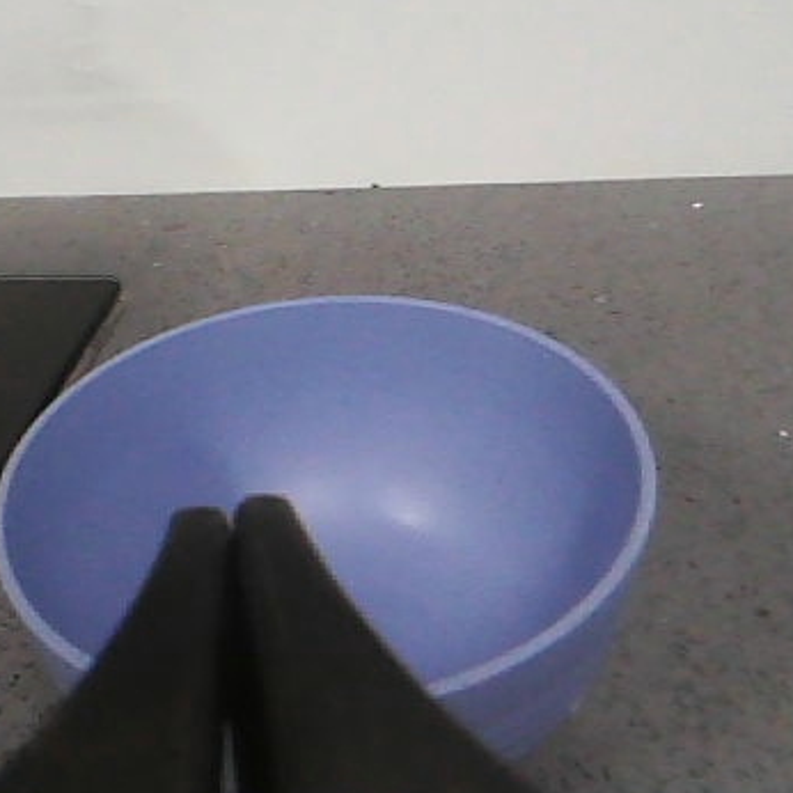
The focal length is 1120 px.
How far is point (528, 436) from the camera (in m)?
0.291
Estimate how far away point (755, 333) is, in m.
0.414
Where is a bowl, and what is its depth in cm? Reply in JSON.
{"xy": [464, 470], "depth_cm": 30.9}
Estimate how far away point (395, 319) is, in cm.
31.8
